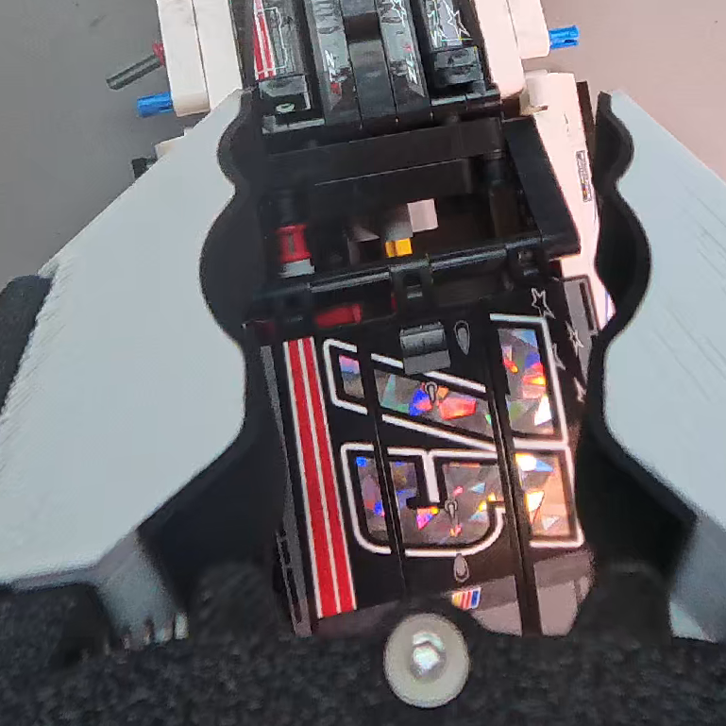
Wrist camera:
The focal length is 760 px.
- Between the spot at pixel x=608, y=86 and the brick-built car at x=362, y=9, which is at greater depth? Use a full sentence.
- Comparing the brick-built car at x=362, y=9 and the spot at pixel x=608, y=86, the more distant object is the spot at pixel x=608, y=86.
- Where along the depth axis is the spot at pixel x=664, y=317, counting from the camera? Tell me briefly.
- The depth of the spot at pixel x=664, y=317 is 8.3 centimetres.
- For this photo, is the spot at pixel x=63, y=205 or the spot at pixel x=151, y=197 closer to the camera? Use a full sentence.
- Between the spot at pixel x=63, y=205 and the spot at pixel x=151, y=197, the one that comes first in depth is the spot at pixel x=151, y=197.
